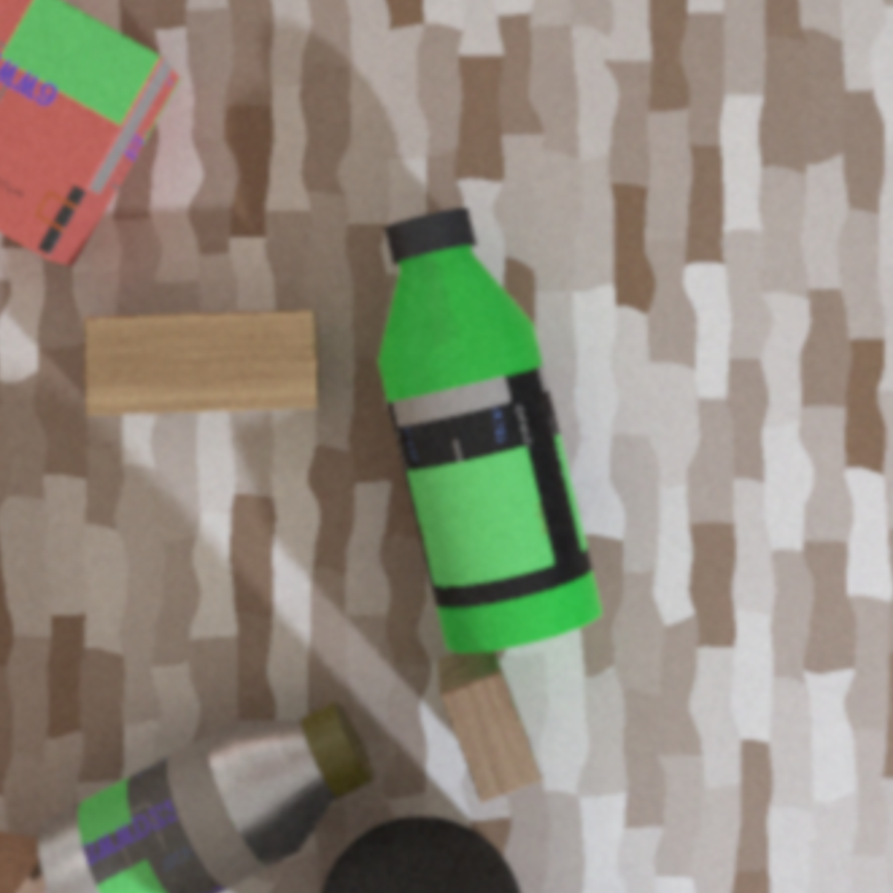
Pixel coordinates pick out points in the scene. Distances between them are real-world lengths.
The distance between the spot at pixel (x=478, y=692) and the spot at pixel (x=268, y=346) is 0.137 m.
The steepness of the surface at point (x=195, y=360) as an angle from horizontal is 0 degrees.
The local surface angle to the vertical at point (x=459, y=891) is 1 degree.
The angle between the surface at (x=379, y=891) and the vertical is 1 degree.
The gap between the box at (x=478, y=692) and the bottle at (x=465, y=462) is 0.006 m.
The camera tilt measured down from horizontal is 86 degrees.
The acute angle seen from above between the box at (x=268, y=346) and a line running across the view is 2 degrees.
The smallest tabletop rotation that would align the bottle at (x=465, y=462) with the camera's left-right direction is 77 degrees.
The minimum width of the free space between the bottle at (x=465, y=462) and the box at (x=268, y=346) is 0.022 m.
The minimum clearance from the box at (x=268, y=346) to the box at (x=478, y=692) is 0.101 m.
